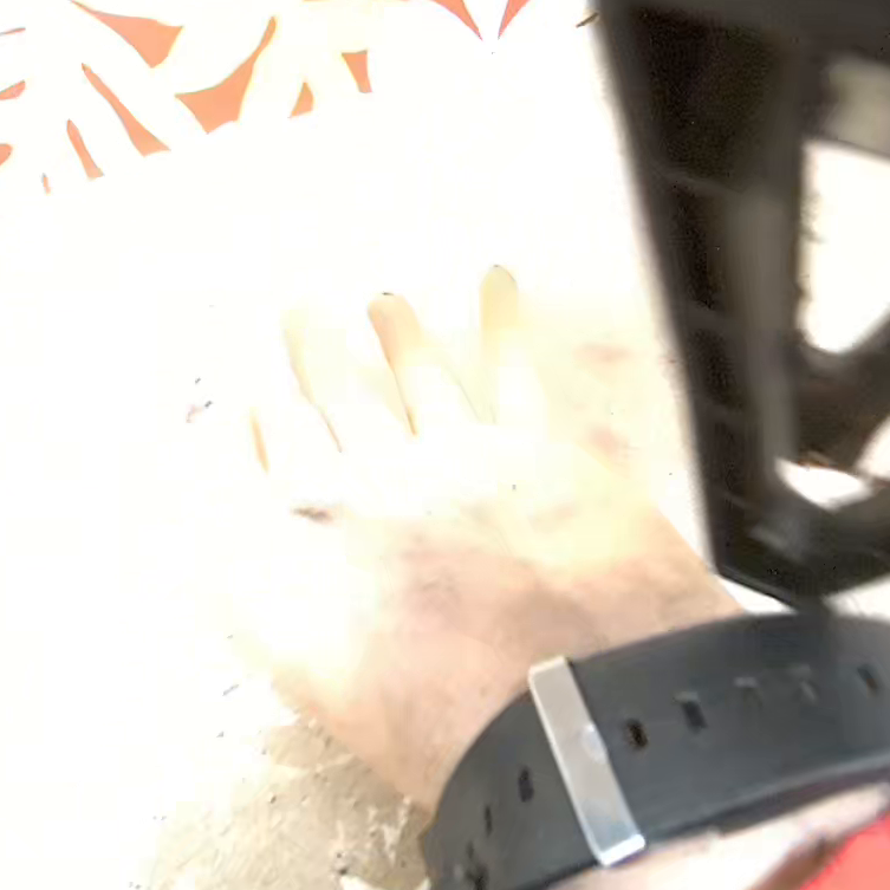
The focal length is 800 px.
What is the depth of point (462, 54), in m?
0.642
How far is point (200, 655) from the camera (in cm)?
19.5
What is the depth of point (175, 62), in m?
0.516
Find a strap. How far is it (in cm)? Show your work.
Location: (682, 733)
Edges: (731, 619), (777, 813)
Size in the image = √((777 − 731)² + (813 − 619)²) = 199 px
Actual size ≈ 2.1 cm
Depth = focal length × actual size / size in the image = 800 × 2.1 / 199 = 8.4 cm
